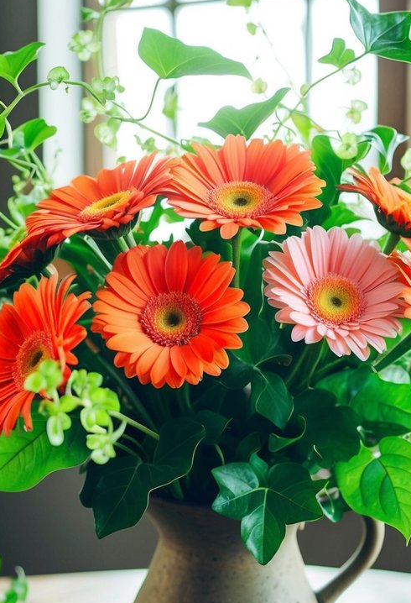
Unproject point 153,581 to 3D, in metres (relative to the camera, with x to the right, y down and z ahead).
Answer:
(-0.04, 0.21, 0.79)

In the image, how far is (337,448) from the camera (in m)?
0.69

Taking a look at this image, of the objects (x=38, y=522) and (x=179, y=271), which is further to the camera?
(x=38, y=522)

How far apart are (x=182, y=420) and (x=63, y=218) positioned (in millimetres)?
151

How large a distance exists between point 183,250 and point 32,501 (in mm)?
1910

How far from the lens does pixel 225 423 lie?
2.24ft

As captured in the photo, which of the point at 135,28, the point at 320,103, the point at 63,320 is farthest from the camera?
the point at 135,28

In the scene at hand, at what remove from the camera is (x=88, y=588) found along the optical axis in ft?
4.06

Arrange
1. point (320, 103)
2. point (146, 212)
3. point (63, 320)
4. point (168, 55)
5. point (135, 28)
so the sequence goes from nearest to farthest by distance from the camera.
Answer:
point (63, 320) → point (168, 55) → point (146, 212) → point (320, 103) → point (135, 28)

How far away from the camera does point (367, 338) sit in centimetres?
64

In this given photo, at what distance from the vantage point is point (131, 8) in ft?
8.27

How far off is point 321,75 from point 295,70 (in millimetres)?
81

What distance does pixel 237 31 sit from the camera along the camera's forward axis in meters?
2.29

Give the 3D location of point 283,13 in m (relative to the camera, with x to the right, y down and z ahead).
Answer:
(0.16, -0.59, 2.21)

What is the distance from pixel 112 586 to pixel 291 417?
0.62 m

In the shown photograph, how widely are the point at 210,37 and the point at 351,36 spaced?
15.0 inches

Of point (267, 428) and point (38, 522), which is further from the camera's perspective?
point (38, 522)

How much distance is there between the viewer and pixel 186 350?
2.04 feet

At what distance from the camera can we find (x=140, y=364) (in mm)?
617

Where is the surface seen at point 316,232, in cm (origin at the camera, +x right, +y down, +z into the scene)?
(7, -4, 67)

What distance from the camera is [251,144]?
699 millimetres

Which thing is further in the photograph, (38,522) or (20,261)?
(38,522)

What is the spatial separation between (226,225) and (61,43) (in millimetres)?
1904
